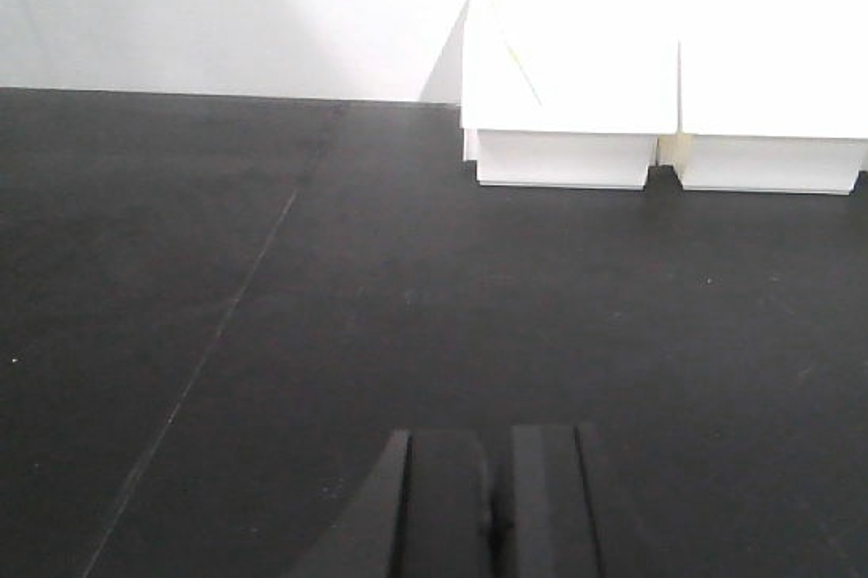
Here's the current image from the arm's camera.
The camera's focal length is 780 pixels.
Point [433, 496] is 16.6 centimetres above the table.
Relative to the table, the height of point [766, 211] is 0.0 centimetres.
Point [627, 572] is 17.1 centimetres above the table.
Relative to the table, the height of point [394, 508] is 16.8 centimetres.
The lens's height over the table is 23.8 centimetres.
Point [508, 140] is 3.8 centimetres above the table.
